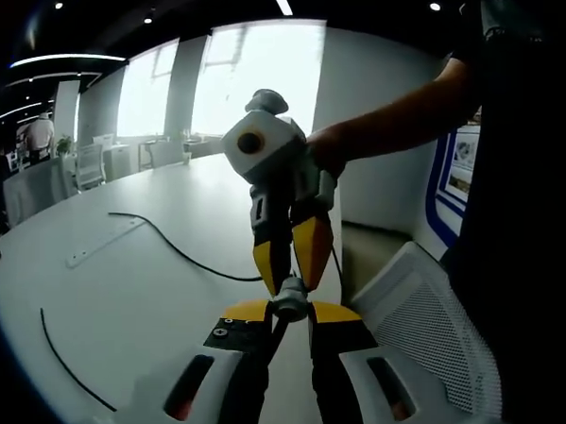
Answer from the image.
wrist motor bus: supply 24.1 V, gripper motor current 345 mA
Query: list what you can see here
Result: Two grippers, a small grey part, a white table, black cables, a mesh chair, windows, ceiling lights and people.
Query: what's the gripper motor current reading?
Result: 345 mA
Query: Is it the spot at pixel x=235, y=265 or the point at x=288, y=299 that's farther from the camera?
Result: the spot at pixel x=235, y=265
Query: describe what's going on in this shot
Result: Two yellow-tipped grippers meet at a small grey part above a white table in an office, with someone's hand on the far one.
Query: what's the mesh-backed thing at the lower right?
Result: a chair back
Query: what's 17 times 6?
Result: 102
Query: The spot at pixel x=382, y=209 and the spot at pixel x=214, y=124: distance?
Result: 274 centimetres
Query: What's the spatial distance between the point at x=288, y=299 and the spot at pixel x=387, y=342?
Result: 24 centimetres
